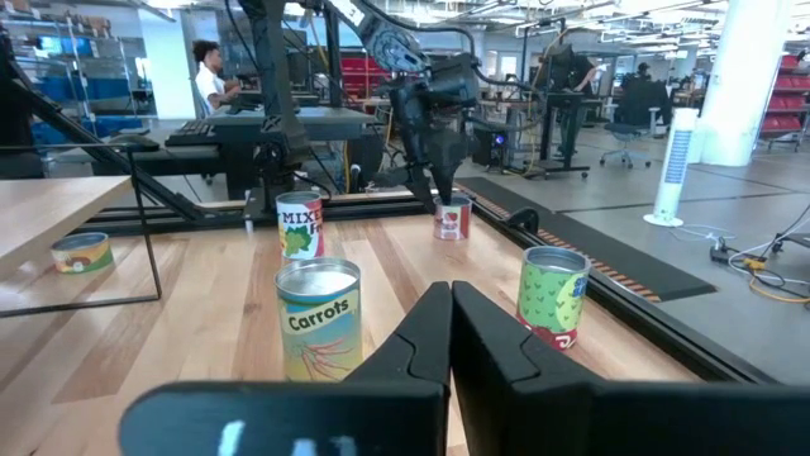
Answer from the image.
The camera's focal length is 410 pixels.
<question>How far are the fingers' ends from the green can located at (554, 270) (mm)? No need to be exact.</question>
<answer>293 mm.</answer>
<question>how far ahead along the gripper direction is the wide can located at (317, 283)
(in mm) No need to be exact.</question>
<answer>190 mm.</answer>
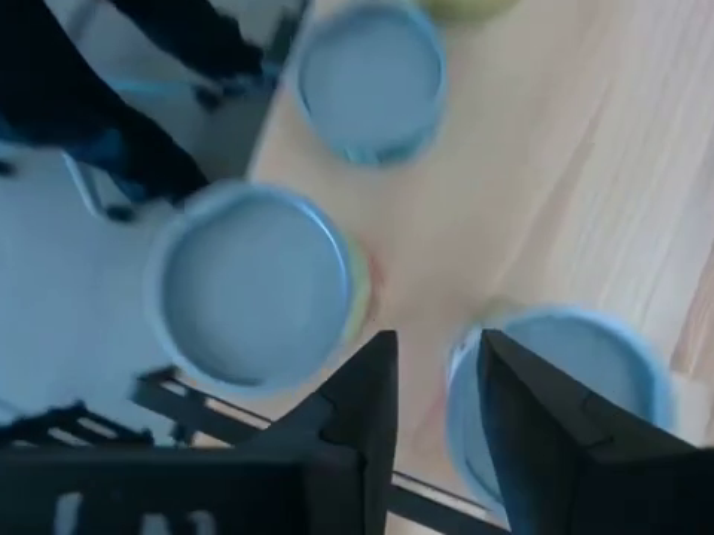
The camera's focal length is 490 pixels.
<question>How far are the fingers' ends from the can located at (259, 289) (mm)? No need to be exact.</question>
<answer>69 mm.</answer>
